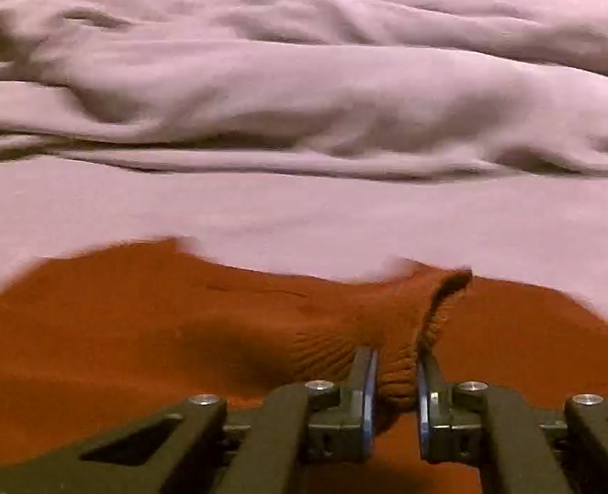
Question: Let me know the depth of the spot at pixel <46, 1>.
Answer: 679mm, roughly.

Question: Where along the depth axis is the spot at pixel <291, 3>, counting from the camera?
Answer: Close to 684mm.

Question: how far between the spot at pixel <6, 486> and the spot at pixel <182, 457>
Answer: Looks like 27mm.

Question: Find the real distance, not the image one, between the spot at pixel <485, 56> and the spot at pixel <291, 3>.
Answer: Looks like 298mm.

